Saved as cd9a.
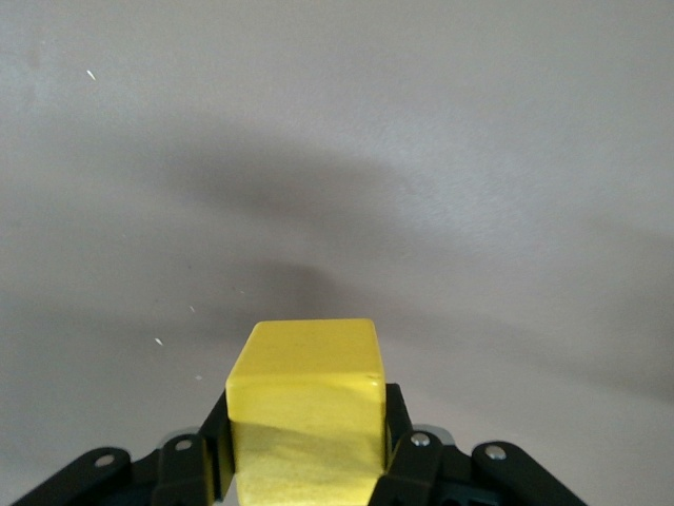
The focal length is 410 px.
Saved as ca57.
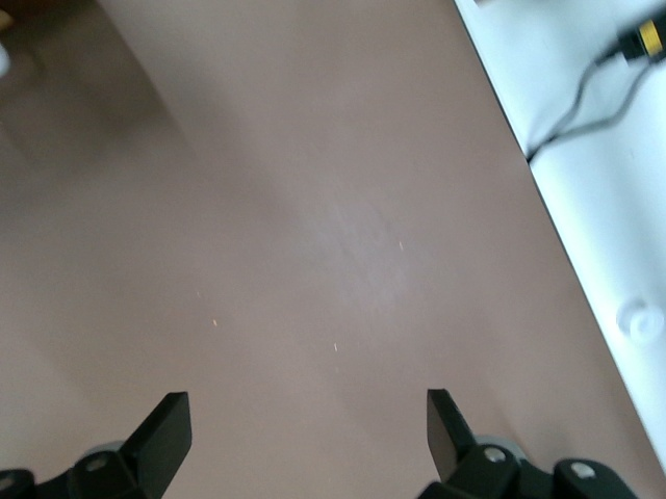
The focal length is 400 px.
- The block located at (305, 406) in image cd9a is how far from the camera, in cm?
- ~13.2 cm.
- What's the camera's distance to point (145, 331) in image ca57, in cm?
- ~53.6 cm.
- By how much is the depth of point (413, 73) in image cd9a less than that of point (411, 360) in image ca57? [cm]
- 37.0 cm.
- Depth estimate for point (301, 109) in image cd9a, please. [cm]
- ~24.0 cm.
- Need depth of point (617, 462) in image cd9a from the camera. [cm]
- ~27.3 cm.
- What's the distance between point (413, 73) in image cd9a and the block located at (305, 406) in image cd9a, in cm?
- ~19.2 cm.
